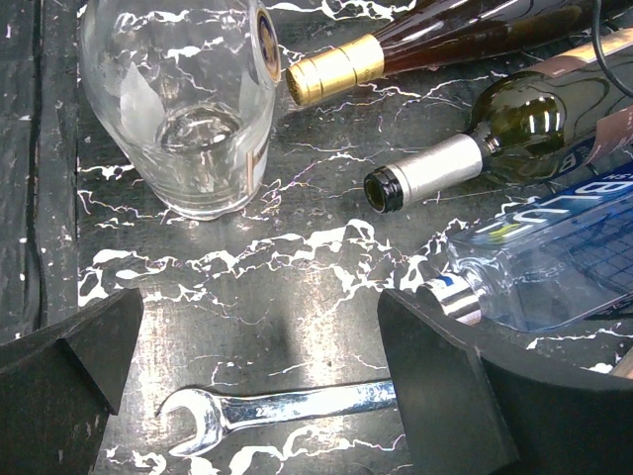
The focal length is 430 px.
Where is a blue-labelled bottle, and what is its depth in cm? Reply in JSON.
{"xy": [568, 256], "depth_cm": 24.0}
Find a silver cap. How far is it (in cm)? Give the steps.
Position in the image: (446, 292)
Edges: (425, 282), (479, 309)
Span in the image = sqrt((479 - 425)**2 + (309 - 282)**2) = 60 px
Actual span ~ 3.3 cm
Depth = focal length * actual span / span in the image = 430 * 3.3 / 60 = 23.6 cm
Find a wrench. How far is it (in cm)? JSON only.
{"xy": [225, 415], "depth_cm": 28.6}
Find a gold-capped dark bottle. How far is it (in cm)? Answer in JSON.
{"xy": [448, 32], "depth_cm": 29.1}
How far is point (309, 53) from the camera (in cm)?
34.4
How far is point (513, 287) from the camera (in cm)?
23.6
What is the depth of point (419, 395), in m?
0.111
